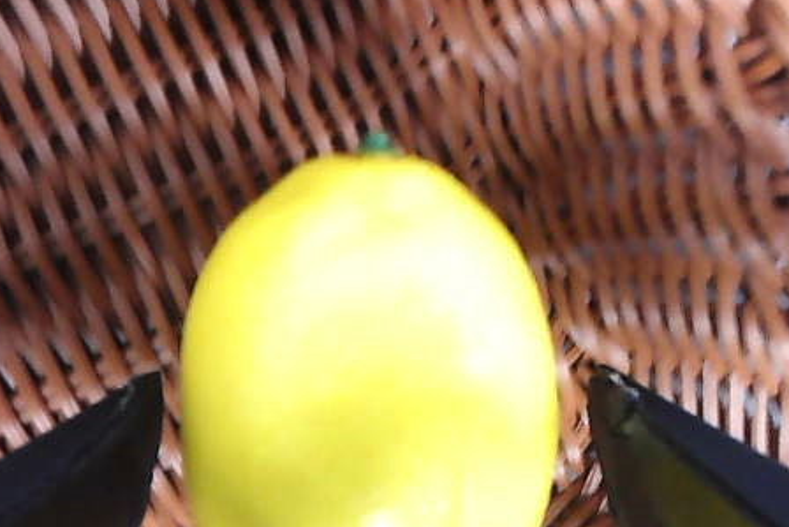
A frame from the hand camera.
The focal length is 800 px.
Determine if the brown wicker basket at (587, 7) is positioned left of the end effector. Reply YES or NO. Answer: NO
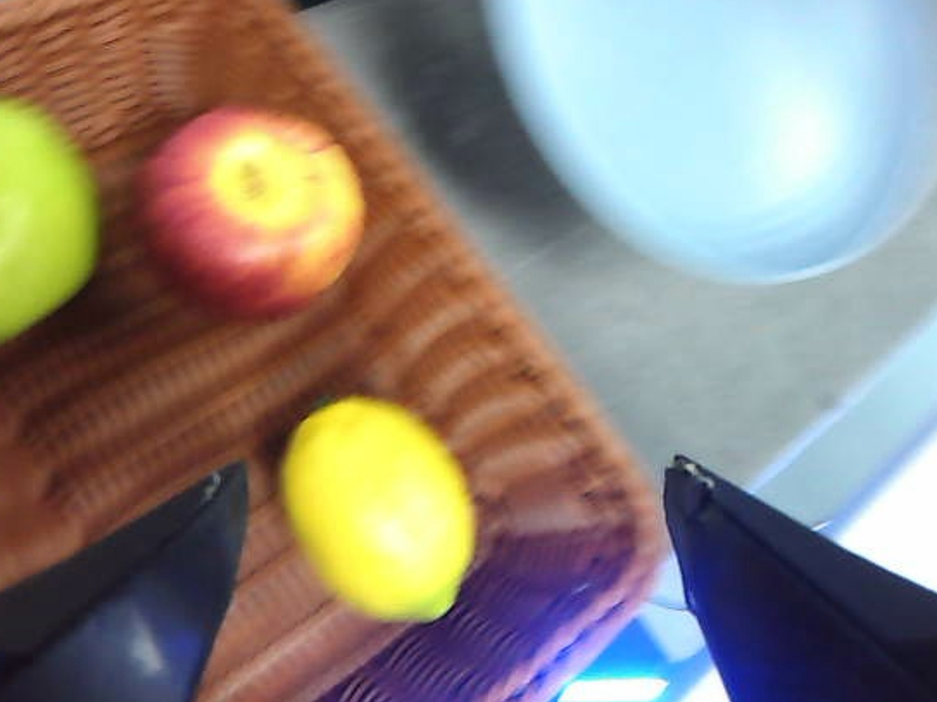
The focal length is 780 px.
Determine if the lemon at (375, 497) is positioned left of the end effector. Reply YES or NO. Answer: YES
